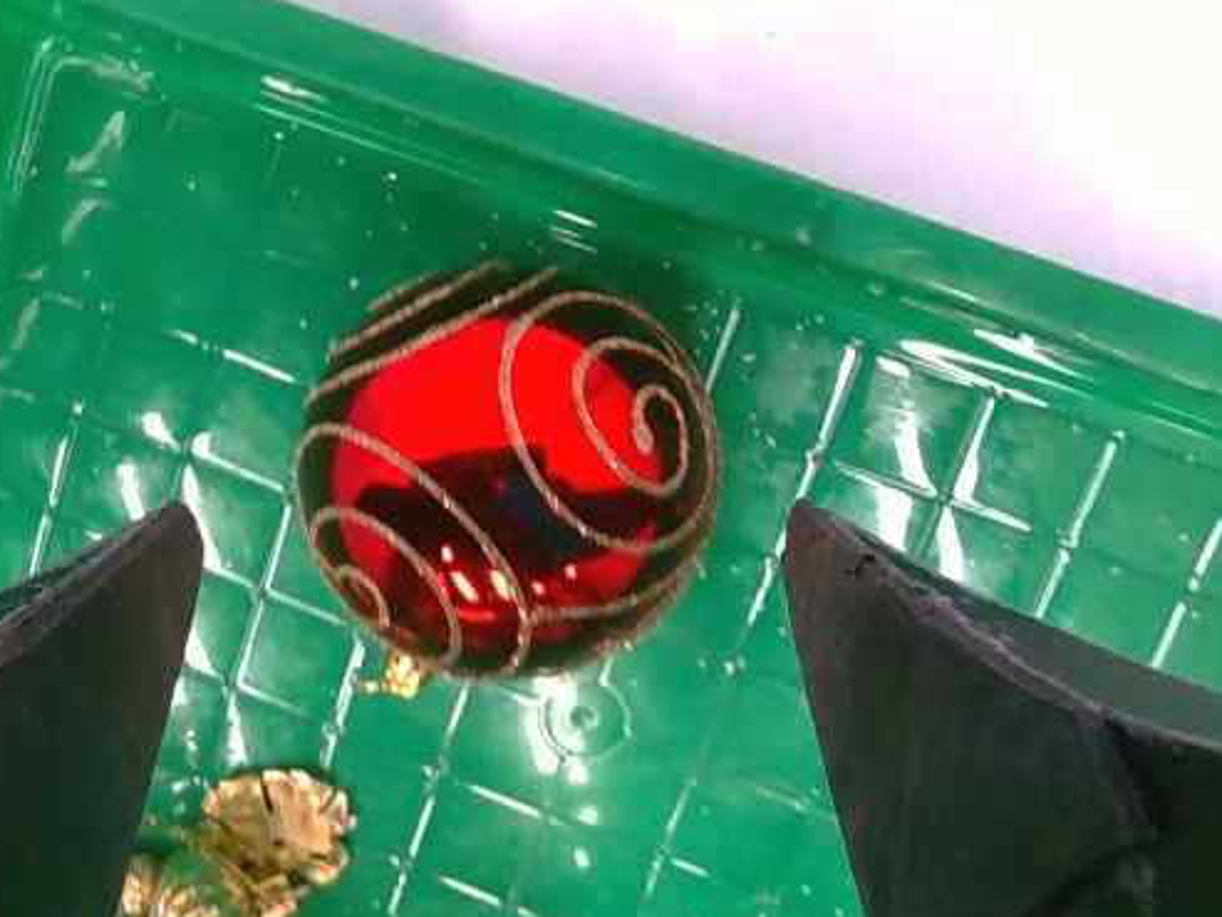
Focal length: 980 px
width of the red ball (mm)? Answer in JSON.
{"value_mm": 71}
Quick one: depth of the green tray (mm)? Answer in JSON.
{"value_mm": 224}
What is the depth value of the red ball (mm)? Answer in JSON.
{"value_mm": 150}
